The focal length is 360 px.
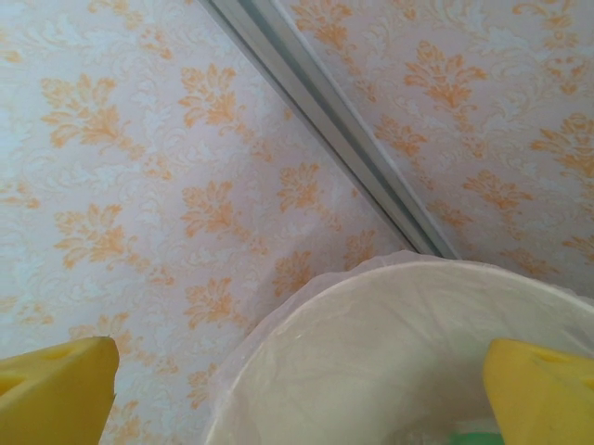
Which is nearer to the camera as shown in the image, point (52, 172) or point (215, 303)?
point (52, 172)

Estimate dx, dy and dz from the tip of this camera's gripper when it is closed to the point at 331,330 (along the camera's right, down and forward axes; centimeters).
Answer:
(2.3, 4.7, 17.5)

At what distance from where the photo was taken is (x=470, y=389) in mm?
332

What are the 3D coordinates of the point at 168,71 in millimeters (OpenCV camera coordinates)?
(-101, -113, 275)

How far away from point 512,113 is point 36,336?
0.373 meters

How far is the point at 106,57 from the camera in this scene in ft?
0.826

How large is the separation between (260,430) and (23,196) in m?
0.235

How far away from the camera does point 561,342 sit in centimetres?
20.1

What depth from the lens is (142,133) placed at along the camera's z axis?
0.278 m

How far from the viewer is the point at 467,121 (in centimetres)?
25.4

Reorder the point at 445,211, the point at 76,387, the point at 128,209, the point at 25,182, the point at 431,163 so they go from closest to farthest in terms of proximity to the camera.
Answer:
the point at 76,387 → the point at 25,182 → the point at 128,209 → the point at 431,163 → the point at 445,211

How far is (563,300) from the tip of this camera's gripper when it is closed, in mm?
134

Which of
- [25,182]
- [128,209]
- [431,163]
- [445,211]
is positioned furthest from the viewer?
[445,211]

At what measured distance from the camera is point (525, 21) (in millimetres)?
170

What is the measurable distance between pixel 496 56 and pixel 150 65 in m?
0.231

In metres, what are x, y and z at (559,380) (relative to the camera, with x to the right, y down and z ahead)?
(0.050, 0.031, 0.070)

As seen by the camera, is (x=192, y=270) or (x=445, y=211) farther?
(x=445, y=211)

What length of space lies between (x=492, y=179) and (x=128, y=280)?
1.025 feet

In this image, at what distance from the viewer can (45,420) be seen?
6.8 centimetres

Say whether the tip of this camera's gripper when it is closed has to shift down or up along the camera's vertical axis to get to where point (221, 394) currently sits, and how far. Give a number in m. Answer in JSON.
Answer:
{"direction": "down", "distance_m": 0.083}

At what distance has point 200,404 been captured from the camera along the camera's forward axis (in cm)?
37.5

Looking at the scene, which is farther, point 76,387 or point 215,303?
point 215,303

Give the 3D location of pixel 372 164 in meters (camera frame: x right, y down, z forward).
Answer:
(0.074, -0.056, 0.372)

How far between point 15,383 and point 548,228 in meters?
0.354

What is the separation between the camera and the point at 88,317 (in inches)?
11.56

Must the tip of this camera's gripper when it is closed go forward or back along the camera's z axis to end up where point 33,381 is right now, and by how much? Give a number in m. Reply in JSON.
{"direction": "back", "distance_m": 0.026}

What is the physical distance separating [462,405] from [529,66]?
30.8 cm
